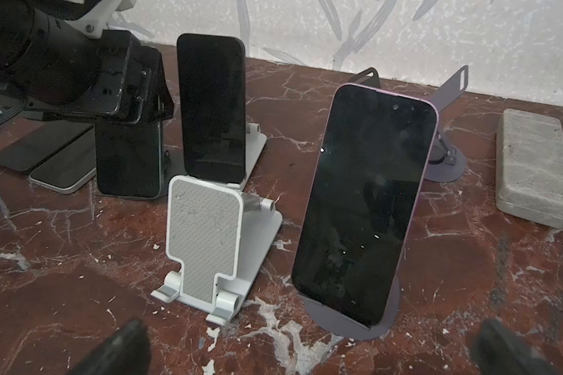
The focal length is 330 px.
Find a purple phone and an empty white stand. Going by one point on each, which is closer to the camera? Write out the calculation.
Purple phone: pixel (364, 206), depth ≈ 21.9 cm
Empty white stand: pixel (207, 246), depth ≈ 25.3 cm
Depths: 21.9 < 25.3
Closer: purple phone
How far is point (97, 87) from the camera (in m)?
0.252
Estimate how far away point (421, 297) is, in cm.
28.0
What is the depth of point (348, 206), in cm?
22.3
